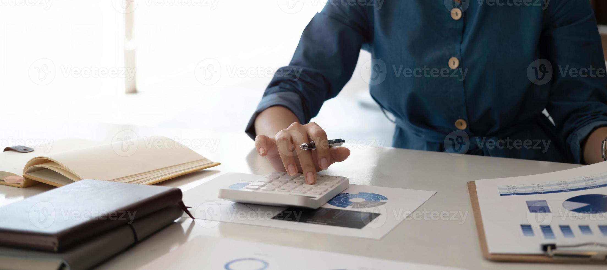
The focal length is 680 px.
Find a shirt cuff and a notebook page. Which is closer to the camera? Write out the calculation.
Shirt cuff: pixel (277, 101), depth ≈ 101.1 cm
Notebook page: pixel (125, 158), depth ≈ 82.7 cm
Comparison: 82.7 < 101.1
Answer: notebook page
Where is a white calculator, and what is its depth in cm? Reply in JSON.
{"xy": [287, 191], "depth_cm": 71.8}
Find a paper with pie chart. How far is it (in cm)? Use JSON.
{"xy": [325, 219], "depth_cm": 68.2}
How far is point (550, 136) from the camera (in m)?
1.096
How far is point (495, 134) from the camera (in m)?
1.081
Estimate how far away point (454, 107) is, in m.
1.076
